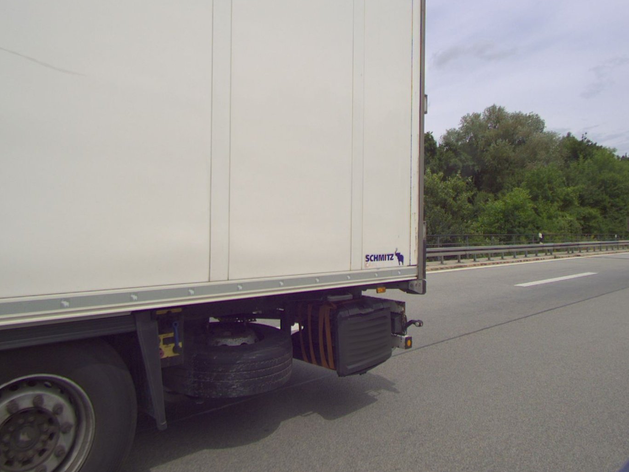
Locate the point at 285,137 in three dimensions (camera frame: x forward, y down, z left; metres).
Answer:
(2.97, -0.62, 0.19)

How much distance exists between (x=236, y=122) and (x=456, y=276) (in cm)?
1251

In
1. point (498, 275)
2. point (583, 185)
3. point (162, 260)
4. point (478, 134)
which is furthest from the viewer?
point (478, 134)

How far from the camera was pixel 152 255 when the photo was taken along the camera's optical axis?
7.65ft

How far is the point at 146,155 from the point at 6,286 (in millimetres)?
865

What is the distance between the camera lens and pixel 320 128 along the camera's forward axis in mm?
3190

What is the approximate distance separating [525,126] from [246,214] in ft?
199

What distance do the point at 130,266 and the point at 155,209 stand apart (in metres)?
0.31

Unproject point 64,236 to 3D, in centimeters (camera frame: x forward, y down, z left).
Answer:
(203, 0, 115)

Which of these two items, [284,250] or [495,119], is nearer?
[284,250]

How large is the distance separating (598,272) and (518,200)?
28174 mm

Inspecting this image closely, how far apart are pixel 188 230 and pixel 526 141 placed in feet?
232

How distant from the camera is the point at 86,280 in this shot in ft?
6.83

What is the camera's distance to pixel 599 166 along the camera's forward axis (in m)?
47.8

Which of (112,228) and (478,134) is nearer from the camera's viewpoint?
(112,228)

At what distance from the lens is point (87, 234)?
2.09 meters

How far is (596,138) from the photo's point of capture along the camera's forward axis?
5696 centimetres

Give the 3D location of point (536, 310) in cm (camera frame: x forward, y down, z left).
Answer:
(855, 127, -394)

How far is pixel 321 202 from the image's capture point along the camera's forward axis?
3174 mm

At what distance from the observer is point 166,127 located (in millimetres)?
2373

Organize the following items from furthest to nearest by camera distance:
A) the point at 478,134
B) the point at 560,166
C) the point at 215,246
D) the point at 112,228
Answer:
the point at 478,134 > the point at 560,166 > the point at 215,246 > the point at 112,228

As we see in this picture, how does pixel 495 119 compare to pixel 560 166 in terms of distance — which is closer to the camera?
pixel 560 166

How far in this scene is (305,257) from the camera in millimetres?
3107
